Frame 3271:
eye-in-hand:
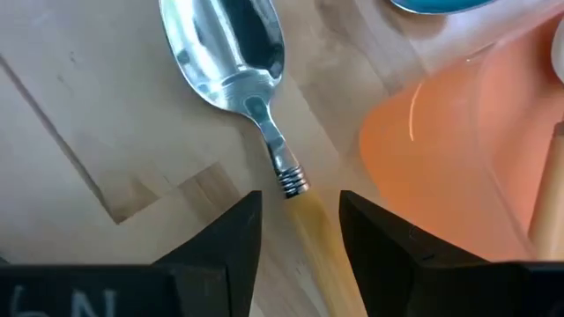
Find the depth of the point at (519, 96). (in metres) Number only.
0.145
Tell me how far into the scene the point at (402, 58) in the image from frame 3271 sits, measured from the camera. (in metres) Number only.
0.131
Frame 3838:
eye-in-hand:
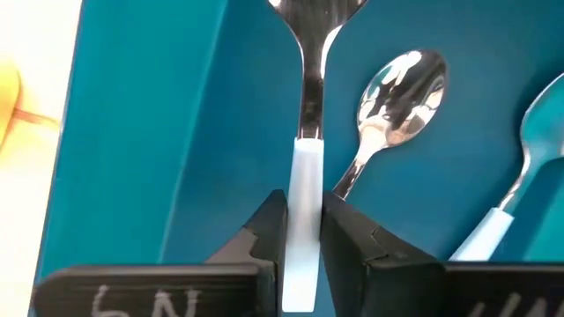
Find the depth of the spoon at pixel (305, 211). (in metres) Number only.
0.091
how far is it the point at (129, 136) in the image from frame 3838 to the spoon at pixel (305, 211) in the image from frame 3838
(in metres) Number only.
0.068
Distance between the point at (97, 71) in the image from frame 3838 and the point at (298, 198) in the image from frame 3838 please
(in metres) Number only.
0.071
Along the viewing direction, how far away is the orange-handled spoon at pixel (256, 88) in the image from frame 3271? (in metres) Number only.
0.110
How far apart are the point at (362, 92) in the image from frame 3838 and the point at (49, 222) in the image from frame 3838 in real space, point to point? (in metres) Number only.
0.123
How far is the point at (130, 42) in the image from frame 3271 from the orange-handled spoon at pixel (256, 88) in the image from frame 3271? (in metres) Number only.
0.049
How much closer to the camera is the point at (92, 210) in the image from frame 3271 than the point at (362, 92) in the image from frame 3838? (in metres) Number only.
0.025
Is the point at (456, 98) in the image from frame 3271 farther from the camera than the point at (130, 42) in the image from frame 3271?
Yes
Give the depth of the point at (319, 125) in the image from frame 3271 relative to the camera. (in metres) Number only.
0.122
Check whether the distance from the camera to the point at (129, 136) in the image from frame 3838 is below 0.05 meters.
No
